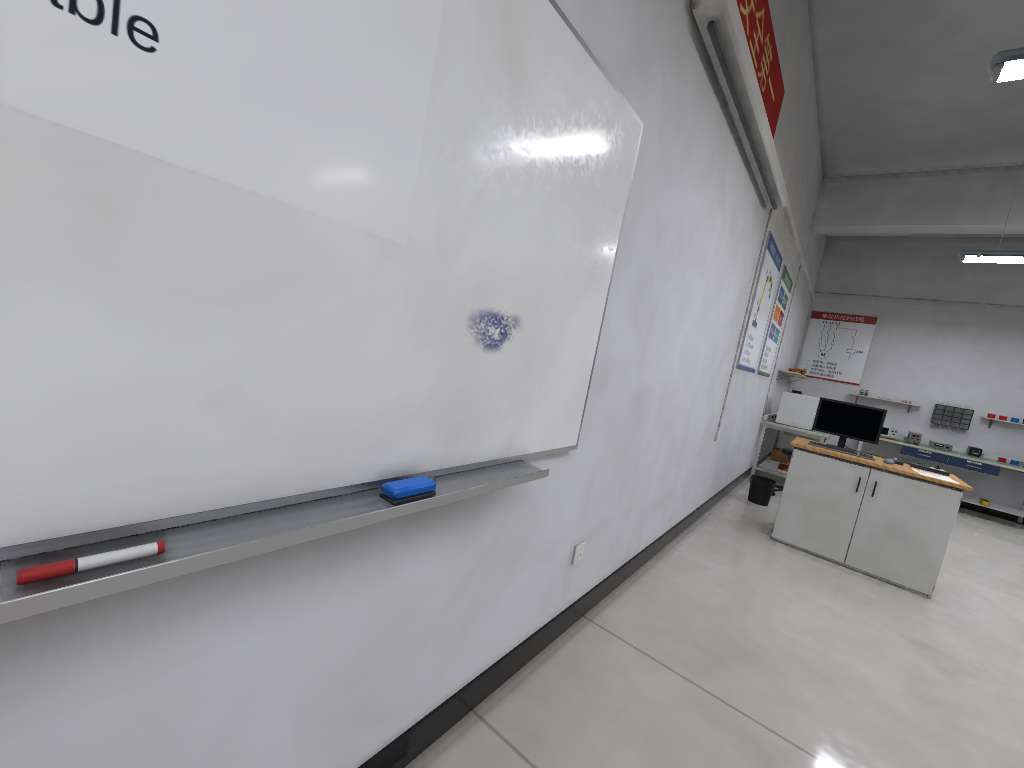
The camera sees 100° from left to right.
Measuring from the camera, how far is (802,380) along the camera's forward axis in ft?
25.143

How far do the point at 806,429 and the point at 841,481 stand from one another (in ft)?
7.866

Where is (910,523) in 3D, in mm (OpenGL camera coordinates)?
(2863, -1002, -3097)

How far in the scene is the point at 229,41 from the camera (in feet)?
1.906

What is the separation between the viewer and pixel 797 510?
3508mm

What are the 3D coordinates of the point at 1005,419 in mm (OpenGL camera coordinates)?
(6933, -499, -6055)

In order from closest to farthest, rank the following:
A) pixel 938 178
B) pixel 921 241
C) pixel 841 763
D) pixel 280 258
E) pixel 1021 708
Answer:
pixel 280 258
pixel 841 763
pixel 1021 708
pixel 938 178
pixel 921 241

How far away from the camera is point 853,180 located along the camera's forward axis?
525.6 centimetres

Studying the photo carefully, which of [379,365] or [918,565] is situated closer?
[379,365]

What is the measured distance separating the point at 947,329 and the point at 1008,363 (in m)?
0.819

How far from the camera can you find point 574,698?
5.281 feet

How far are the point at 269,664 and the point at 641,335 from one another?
1731 mm

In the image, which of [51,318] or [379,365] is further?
[379,365]

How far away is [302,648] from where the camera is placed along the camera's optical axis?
0.907m

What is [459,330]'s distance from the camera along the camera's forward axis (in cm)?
102.9

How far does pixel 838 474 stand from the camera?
3.353 m

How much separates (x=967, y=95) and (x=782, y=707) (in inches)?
196.31

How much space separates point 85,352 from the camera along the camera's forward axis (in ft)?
1.759

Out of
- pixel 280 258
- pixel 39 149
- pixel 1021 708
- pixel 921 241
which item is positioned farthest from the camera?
pixel 921 241

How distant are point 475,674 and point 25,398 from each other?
4.722ft

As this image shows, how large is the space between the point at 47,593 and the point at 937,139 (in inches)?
260.58

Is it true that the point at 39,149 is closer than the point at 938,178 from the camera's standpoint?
Yes

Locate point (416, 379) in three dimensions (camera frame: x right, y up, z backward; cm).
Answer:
(-21.2, 1.0, -95.8)
